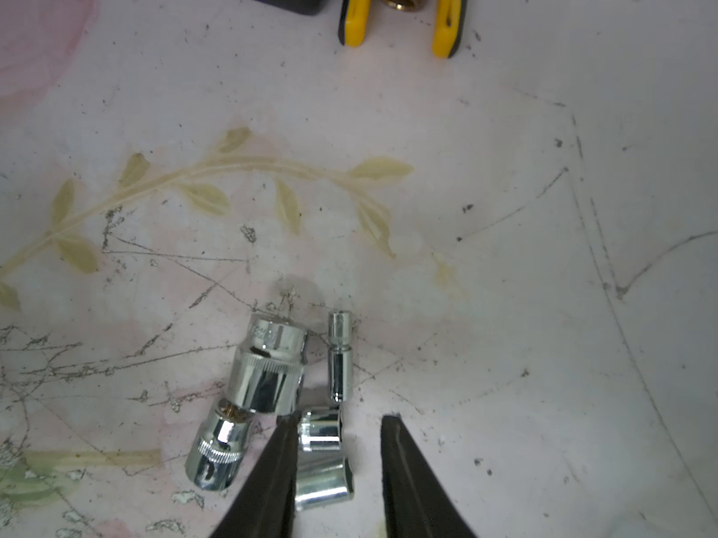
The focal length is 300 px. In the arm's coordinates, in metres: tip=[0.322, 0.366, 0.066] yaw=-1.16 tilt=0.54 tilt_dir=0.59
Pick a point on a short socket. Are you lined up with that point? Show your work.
Short socket: at (320, 436)
Going straight down, the gripper lands at: (348, 387)
Gap right in the image ≈ -0.011 m
Gap up in the image ≈ -0.016 m
Image right, in the arm's axes = (cos(yaw), sin(yaw)) = (cos(-1.16), sin(-1.16)) = (0.399, -0.917)
Image up, in the arm's axes = (-sin(yaw), cos(yaw)) = (0.917, 0.399)
Move = gap right · image right + gap up · image up = -0.011 · (0.399, -0.917) + (-0.016) · (0.917, 0.399) = (-0.019, 0.004) m
Target = tip + move = (0.322, 0.366) + (-0.019, 0.004) = (0.303, 0.370) m
Distance to move = √((-0.019)² + 0.004²) = 0.019 m
Lined up (within 0.02 m)? 0.019 < 0.02, so yes
